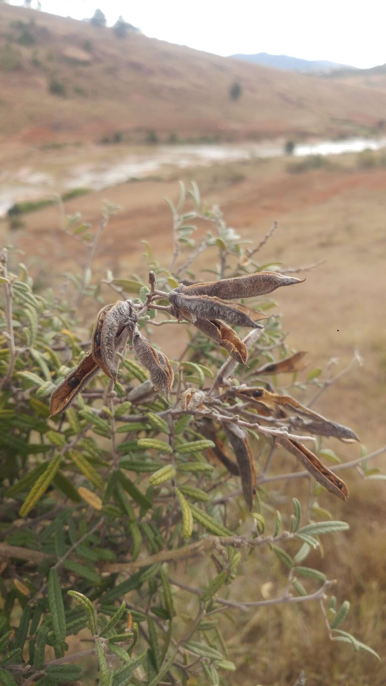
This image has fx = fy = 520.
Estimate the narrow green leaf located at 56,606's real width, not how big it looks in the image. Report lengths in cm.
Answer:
about 0.6 centimeters
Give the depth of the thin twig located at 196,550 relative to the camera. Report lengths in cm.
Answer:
about 22.8 centimeters
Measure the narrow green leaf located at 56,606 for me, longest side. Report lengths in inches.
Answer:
about 1.5 inches
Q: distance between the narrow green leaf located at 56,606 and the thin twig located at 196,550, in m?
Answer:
about 0.062 meters
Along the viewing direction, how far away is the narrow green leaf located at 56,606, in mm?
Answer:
about 215 millimeters
